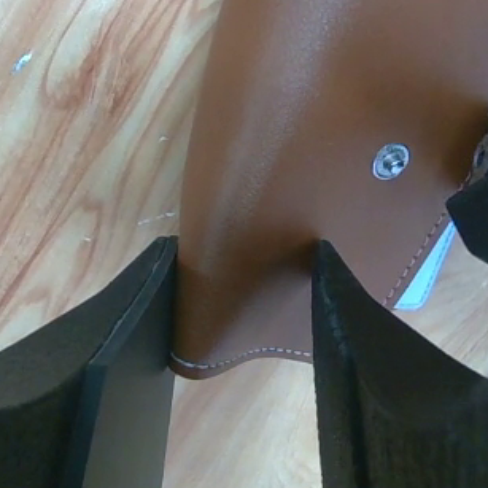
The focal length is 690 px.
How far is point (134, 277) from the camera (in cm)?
11.6
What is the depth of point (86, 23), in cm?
13.8
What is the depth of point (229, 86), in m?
0.13
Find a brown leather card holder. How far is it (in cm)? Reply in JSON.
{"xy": [401, 8], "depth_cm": 12.9}
